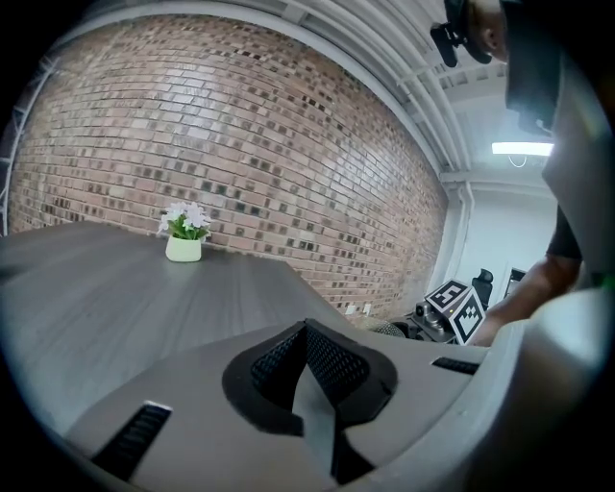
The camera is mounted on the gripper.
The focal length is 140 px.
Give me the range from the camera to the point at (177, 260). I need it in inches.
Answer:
Close to 15.3 inches.
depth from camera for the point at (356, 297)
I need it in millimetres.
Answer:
Somewhere near 1251 millimetres.
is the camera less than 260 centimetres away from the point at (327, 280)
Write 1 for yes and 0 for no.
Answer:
1
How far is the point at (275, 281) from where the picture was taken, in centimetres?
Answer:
It's about 52.1 centimetres away.
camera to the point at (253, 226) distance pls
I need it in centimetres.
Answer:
Depth: 73.2 centimetres.
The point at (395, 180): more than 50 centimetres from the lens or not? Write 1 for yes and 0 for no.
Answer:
1
